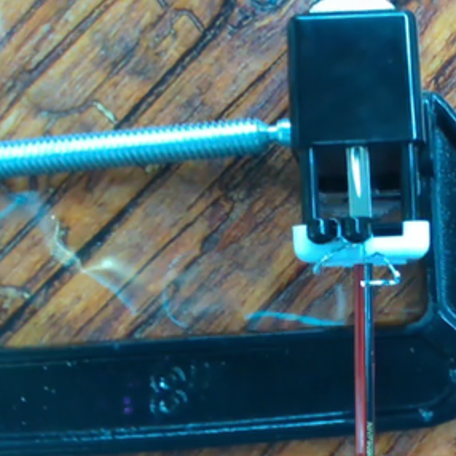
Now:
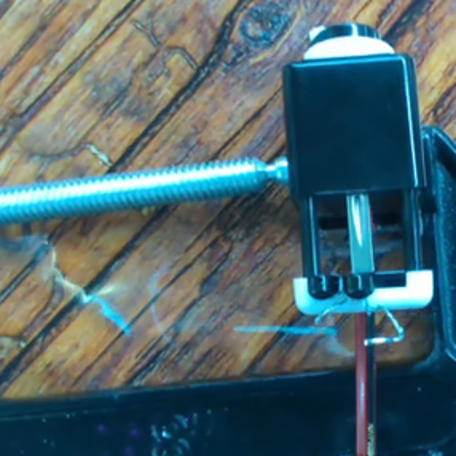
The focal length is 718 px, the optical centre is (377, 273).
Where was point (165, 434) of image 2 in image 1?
[163, 385]
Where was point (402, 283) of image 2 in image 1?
[399, 231]
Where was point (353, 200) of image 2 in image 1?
[352, 152]
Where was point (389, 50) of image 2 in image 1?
[392, 7]
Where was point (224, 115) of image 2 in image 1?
[228, 77]
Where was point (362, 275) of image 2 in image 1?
[360, 219]
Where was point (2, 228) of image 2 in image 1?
[9, 181]
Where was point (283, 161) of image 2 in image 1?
[284, 122]
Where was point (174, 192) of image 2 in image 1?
[177, 149]
